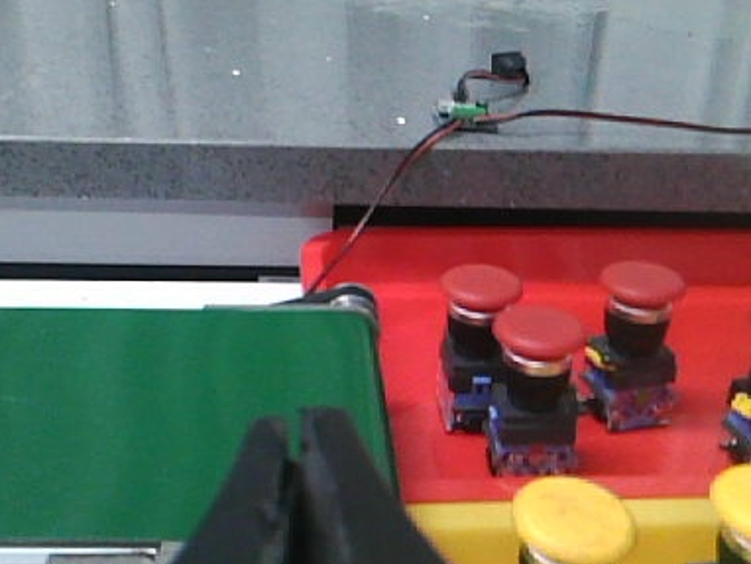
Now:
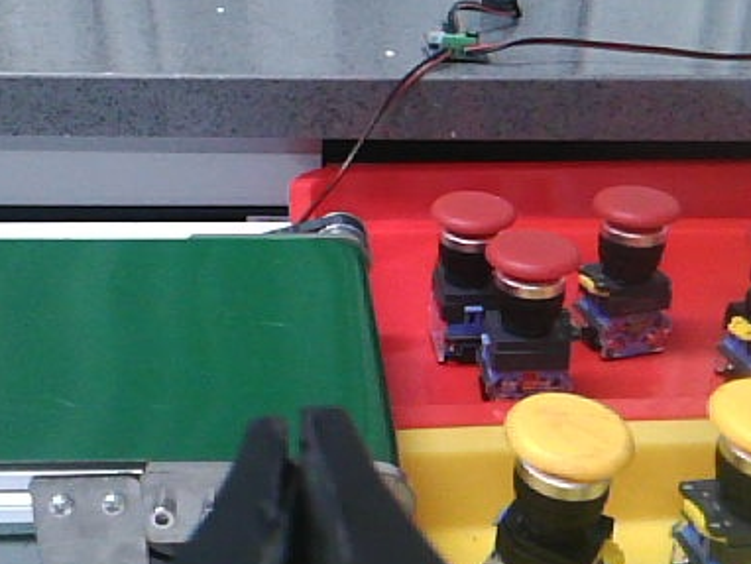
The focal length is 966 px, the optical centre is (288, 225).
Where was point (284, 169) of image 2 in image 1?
[296, 232]
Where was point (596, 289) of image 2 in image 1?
[602, 363]
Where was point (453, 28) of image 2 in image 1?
[463, 97]
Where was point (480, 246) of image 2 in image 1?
[488, 320]
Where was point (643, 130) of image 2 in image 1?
[649, 200]
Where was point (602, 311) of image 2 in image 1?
[608, 384]
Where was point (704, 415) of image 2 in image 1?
[707, 497]
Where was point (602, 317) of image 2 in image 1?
[608, 389]
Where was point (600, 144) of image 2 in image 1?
[607, 212]
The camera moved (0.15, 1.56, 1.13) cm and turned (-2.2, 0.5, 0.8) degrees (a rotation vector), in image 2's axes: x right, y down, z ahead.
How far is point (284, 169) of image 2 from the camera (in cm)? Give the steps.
Match in image 1: (296, 232)
Lens distortion: small
With the camera's turn undone = (296, 232) rotated by (2.2, -0.5, -0.8) degrees = (287, 195)
Shift in y = 195 - 169 = 26 px
Pixels from centre = 195 - 225 = -30 px
Depth = (focal length * move down - pixels from centre * move ahead) / shift = (966 * 1.56 - (-30) * 1.13) / 26 = (1506.96 - (-33.9)) / 26 = 1540.86 / 26 = 59.3 cm
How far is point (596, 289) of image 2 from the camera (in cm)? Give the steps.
Match in image 1: (602, 363)
Lens distortion: small
With the camera's turn undone = (602, 363) rotated by (2.2, -0.5, -0.8) degrees = (593, 321)
Shift in y = 321 - 289 = 32 px
Pixels from centre = 321 - 225 = 96 px
Depth = (focal length * move down - pixels from centre * move ahead) / shift = (966 * 1.56 - 96 * 1.13) / 32 = (1506.96 - 108.48) / 32 = 1398.48 / 32 = 43.7 cm
